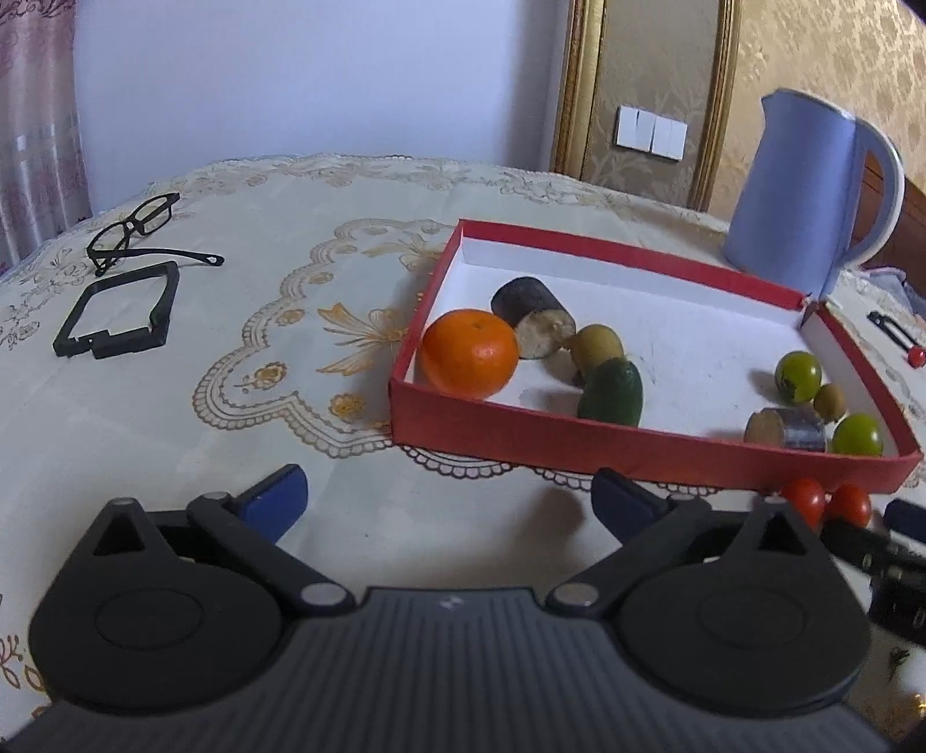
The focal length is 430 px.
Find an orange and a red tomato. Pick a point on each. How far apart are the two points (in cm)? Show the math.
Orange: pixel (467, 354), depth ≈ 18.0 cm
Red tomato: pixel (805, 495), depth ≈ 13.4 cm
Gap across the image ≈ 15.9 cm
Depth gap = 18.0 − 13.4 = 4.6 cm
Total distance = √(gap across the image² + depth gap²) = √(15.9² + 4.6²) = 16.6 cm
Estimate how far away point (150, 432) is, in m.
0.161
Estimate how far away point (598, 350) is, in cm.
19.6
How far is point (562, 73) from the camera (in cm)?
69.2
